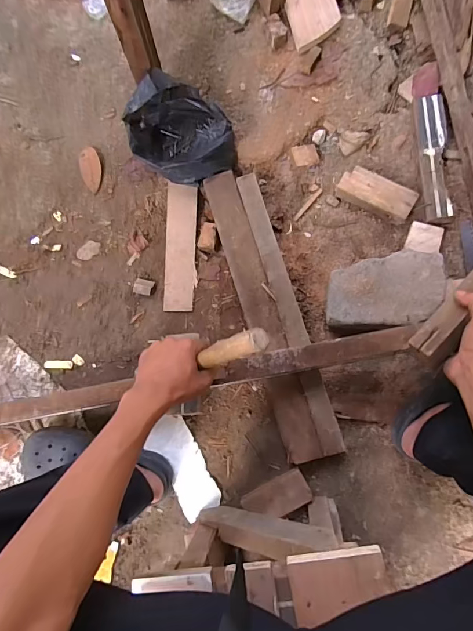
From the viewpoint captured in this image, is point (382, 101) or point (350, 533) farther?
point (382, 101)

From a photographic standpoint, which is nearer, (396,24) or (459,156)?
(459,156)

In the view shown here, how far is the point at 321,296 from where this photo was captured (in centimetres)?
74.5

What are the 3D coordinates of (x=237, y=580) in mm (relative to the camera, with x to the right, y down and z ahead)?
(1, 272, 396)

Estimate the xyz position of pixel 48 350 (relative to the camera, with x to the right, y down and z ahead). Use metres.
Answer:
(-0.382, 0.070, 0.782)

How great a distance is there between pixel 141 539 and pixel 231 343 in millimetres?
538

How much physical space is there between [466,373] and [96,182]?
755 mm

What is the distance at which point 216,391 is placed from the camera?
759 mm

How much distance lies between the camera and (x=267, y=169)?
31.19 inches

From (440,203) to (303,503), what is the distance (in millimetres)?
597

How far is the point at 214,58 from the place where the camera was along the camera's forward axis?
2.711ft

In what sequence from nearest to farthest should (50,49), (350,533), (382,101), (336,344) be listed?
(336,344) < (350,533) < (382,101) < (50,49)

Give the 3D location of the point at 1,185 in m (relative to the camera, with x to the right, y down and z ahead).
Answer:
(-0.506, -0.279, 0.828)

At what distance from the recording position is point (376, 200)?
28.30 inches

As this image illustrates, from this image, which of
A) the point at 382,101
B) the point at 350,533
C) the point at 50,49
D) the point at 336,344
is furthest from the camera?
the point at 50,49

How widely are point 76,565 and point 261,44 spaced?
3.113 feet

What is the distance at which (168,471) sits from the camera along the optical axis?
750mm

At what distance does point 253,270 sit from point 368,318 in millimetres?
224

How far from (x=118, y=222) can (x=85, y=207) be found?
0.263ft

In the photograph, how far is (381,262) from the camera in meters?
0.672

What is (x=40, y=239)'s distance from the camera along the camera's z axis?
2.657 feet

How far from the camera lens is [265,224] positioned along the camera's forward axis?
72.3cm
